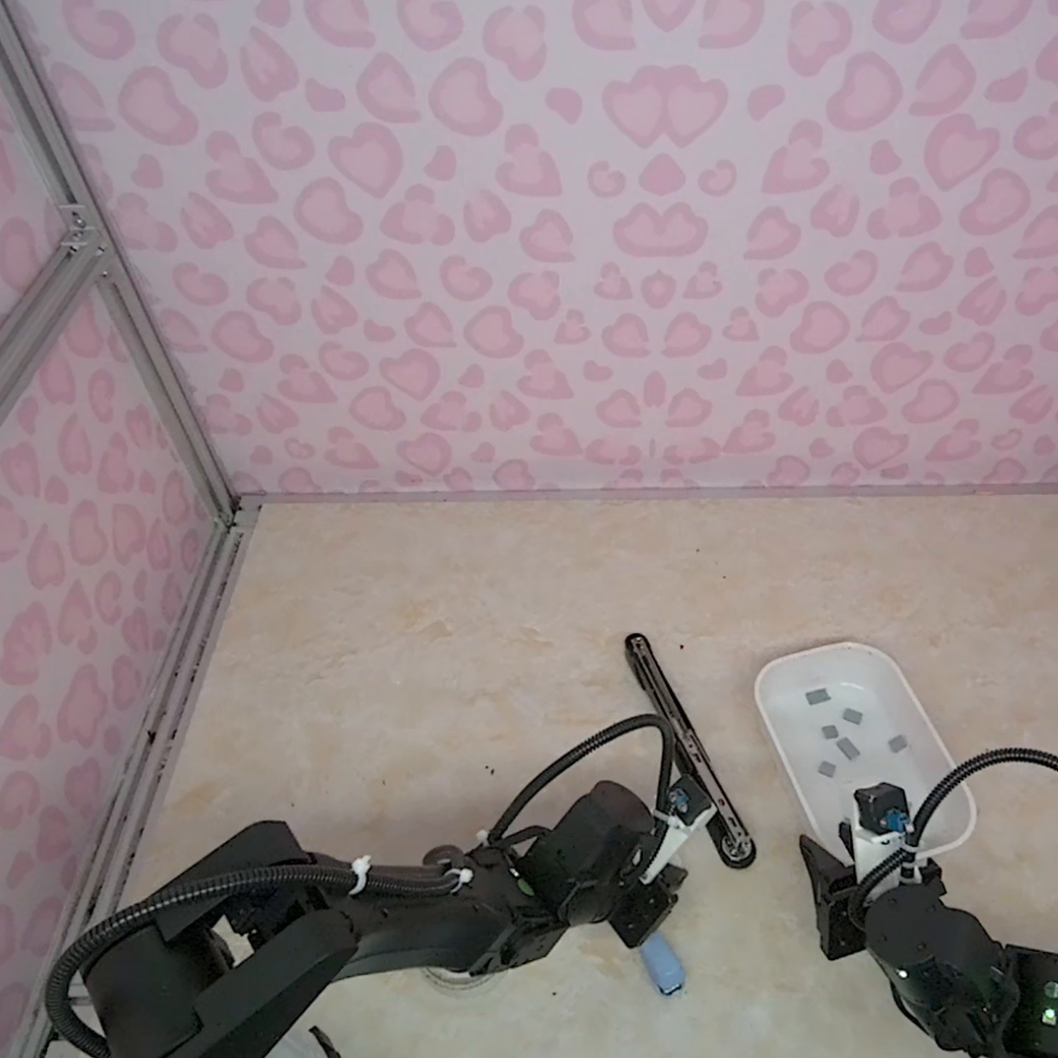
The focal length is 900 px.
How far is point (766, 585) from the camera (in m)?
1.14
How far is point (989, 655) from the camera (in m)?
1.07
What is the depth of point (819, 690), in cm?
102.5
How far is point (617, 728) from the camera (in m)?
0.67
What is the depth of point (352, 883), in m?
0.52
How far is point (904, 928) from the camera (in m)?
0.60
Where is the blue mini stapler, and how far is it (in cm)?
(666, 969), 81.3 cm
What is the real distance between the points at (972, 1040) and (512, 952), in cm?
32.7
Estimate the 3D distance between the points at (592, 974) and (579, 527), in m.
0.56
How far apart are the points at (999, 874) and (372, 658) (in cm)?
72.1
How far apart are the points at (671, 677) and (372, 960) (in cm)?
55.8
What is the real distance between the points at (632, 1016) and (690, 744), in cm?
27.0
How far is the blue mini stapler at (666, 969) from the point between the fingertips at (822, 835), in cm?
18.5
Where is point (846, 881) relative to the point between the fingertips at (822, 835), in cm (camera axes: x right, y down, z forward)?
-0.1, 1.2, -8.5
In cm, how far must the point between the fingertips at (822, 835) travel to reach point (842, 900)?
10.9
